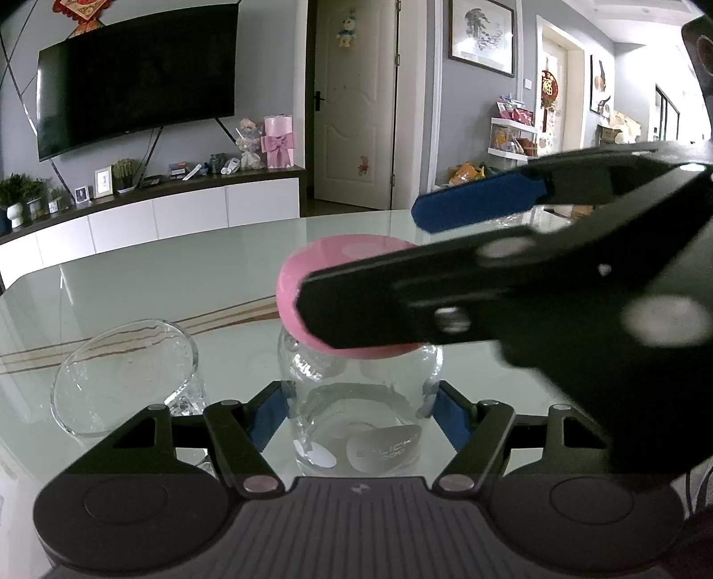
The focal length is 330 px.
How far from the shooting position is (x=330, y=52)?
211.8 cm

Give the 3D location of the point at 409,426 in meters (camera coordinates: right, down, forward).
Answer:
(0.019, 0.043, 0.121)

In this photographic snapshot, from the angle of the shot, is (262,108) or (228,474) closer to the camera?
(228,474)

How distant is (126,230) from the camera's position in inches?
57.51

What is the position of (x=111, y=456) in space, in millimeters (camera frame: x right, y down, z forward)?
(-63, 37, 63)

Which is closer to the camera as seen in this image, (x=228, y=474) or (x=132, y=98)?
(x=228, y=474)

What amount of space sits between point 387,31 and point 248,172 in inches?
62.43

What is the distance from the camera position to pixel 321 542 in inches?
1.83

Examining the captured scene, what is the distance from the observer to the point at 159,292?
1.450ft

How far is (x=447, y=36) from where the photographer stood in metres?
1.794

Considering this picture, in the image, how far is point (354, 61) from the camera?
2093 mm

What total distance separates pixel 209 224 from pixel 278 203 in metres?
0.399

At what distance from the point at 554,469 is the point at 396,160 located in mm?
2514

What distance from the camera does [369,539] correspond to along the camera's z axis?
0.047 m

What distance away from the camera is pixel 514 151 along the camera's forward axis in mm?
2136

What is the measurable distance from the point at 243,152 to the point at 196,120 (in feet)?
1.180

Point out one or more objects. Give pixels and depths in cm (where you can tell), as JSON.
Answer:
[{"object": "glass table", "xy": [178, 276]}, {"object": "clear bottle", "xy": [356, 409]}, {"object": "white TV cabinet", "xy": [178, 209], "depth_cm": 154.5}, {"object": "wide pink cap", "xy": [336, 259]}, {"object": "empty clear glass", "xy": [124, 374]}]

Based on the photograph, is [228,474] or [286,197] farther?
[286,197]
